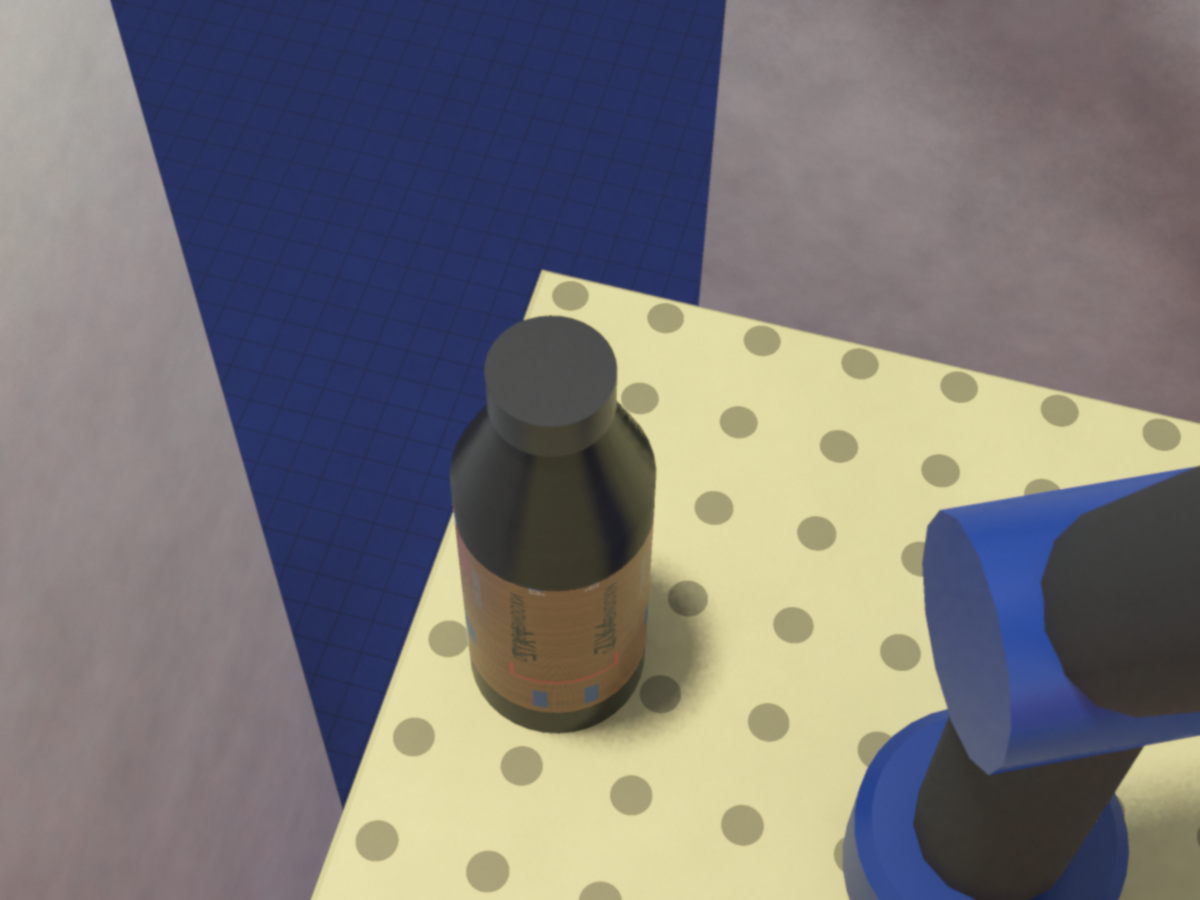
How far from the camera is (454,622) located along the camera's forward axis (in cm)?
57.1

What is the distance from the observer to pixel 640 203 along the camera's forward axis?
181.0 cm

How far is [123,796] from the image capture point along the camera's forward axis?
791 mm

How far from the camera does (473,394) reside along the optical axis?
169.9cm

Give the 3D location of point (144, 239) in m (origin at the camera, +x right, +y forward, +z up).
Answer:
(-0.157, 0.673, 0.072)

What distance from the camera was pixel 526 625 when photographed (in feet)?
1.628

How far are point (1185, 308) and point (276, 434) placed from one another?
2.717 feet

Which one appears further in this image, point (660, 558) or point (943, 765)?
point (660, 558)

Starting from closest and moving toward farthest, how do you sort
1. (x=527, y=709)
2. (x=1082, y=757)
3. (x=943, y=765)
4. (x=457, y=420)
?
(x=1082, y=757), (x=943, y=765), (x=527, y=709), (x=457, y=420)

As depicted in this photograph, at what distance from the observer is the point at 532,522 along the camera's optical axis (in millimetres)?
459

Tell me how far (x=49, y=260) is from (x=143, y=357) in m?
0.099

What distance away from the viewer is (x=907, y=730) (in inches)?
20.48

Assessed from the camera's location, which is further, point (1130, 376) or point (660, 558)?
point (1130, 376)

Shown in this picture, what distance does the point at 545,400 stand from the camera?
0.436 metres

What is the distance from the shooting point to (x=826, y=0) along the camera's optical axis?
1001 millimetres

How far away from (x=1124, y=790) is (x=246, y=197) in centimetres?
138.8

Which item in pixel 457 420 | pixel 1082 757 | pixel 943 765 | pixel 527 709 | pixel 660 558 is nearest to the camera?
pixel 1082 757

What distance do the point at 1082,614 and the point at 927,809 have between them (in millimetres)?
149

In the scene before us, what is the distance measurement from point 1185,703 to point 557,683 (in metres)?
0.217

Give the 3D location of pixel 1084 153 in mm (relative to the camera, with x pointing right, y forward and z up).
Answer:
(258, 1042, 158)

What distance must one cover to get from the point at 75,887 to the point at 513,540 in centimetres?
38.0

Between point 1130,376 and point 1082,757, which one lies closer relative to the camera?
point 1082,757

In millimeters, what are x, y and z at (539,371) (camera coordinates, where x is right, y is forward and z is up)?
(-14, 440, 18)
